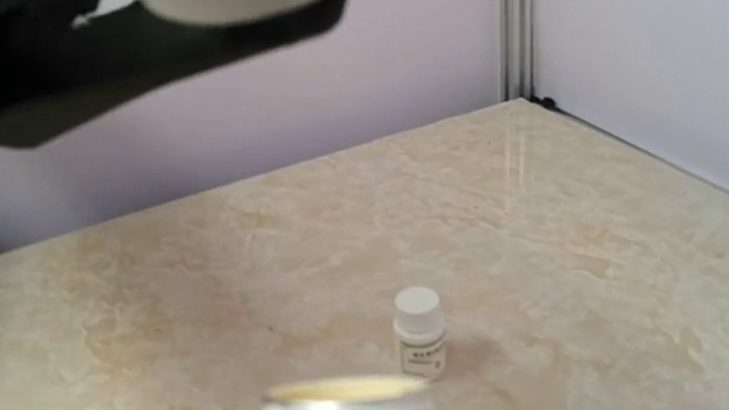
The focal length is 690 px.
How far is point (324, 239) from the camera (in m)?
0.630
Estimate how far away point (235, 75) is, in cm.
75.7
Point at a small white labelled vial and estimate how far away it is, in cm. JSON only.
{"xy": [420, 322], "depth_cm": 43.2}
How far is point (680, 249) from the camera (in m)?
0.555
